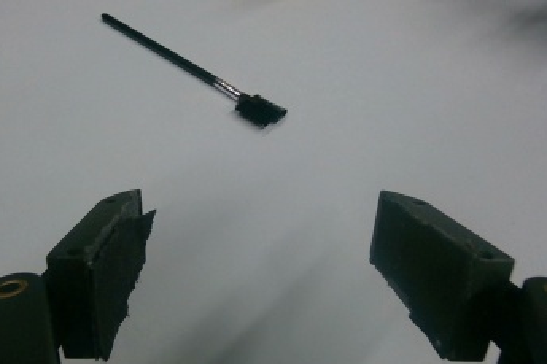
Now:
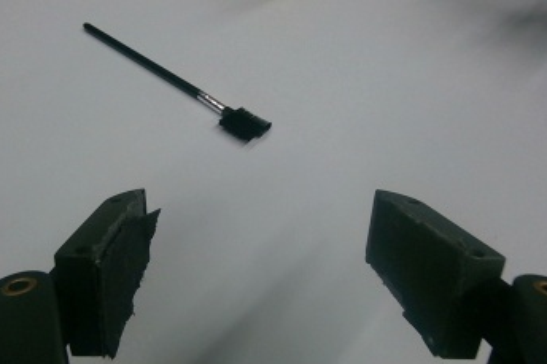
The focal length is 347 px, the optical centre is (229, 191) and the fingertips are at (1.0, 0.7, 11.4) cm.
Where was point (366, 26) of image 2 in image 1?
[375, 23]
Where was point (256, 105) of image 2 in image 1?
[272, 93]
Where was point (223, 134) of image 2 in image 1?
[238, 120]
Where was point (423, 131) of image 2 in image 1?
[430, 128]
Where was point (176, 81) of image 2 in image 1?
[192, 69]
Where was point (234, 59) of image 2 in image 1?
[249, 49]
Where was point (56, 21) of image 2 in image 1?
[74, 13]
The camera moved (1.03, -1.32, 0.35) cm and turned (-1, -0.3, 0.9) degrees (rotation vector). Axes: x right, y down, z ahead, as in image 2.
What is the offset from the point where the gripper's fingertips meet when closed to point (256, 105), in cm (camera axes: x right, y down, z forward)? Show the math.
Match in image 1: (272, 93)
Lens distortion: small
With the camera's turn undone = (272, 93) rotated by (1, 0.3, -0.9) degrees = (272, 86)
Disparity in y = 86 − 105 = -19 px
Pixels from centre = 86 − 191 = -105 px
Depth = (focal length × move down − pixels from centre × move ahead) / disparity = (347 × (-1.32) − (-105) × 0.35) / (-19) = (-458.04 − (-36.75)) / (-19) = -421.29 / (-19) = 22.2 cm
Right of the camera = (x − centre x) × depth / focal length = (256 − 229) × 22.2 / 347 = 1.7 cm
Down from the camera = (y − centre y) × depth / focal length = (105 − 191) × 22.2 / 347 = -5.5 cm
Offset = (right, down, depth) − fingertips = (1.7, -5.5, 22.2) − (1.0, 0.7, 11.4) = (0.7, -6.2, 10.8) cm
Between the fingers? no
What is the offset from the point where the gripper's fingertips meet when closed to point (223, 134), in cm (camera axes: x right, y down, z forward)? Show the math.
Match in image 1: (238, 120)
Lens distortion: small
With the camera's turn undone = (238, 120) rotated by (1, 0.3, -0.9) degrees = (239, 114)
Disparity in y = 114 − 134 = -20 px
Pixels from centre = 114 − 191 = -77 px
Depth = (focal length × move down − pixels from centre × move ahead) / disparity = (347 × (-1.32) − (-77) × 0.35) / (-20) = (-458.04 − (-26.95)) / (-20) = -431.09 / (-20) = 21.6 cm
Right of the camera = (x − centre x) × depth / focal length = (223 − 229) × 21.6 / 347 = -0.4 cm
Down from the camera = (y − centre y) × depth / focal length = (134 − 191) × 21.6 / 347 = -3.5 cm
Offset = (right, down, depth) − fingertips = (-0.4, -3.5, 21.6) − (1.0, 0.7, 11.4) = (-1.4, -4.2, 10.2) cm
Between the fingers? no
